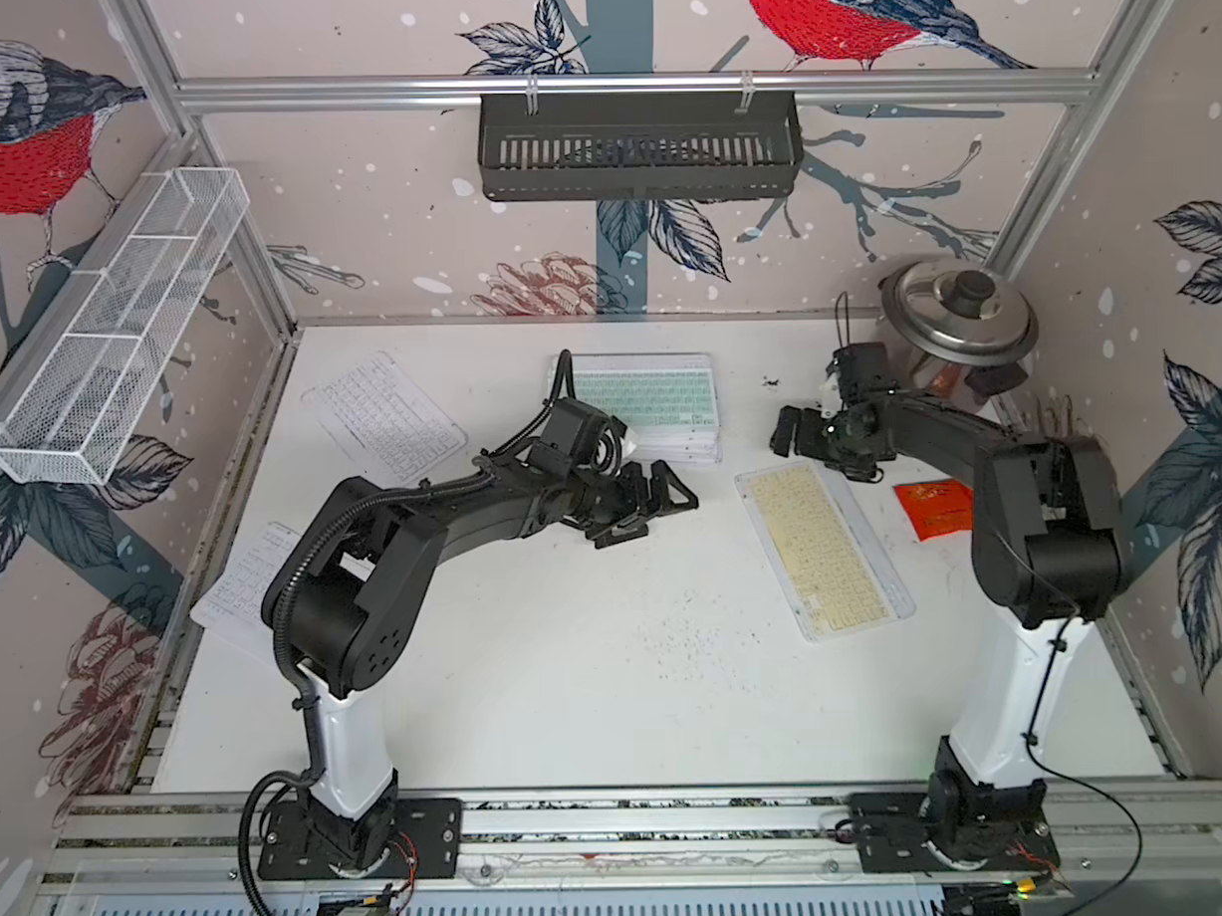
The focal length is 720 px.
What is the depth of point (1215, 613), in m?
0.783
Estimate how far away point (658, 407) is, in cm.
107.9
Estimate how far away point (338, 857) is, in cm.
68.6
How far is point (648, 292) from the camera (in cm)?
124.2
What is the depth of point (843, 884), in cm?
72.7
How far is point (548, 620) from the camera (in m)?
0.903
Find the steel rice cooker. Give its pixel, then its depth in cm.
(953, 317), 96.6 cm
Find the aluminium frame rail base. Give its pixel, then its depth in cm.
(1199, 837), 76.1 cm
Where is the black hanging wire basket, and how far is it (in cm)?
(598, 155), 106.7 cm
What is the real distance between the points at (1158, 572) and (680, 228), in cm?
77.1
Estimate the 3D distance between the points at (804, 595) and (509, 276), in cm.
67.9
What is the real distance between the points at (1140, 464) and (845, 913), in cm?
61.5
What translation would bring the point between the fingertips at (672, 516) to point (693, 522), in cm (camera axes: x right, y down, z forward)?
3.7, 2.3, 8.0
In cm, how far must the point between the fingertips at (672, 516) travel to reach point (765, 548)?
15.3
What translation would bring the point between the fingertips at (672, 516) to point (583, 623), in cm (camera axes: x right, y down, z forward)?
-11.2, 13.2, -0.7
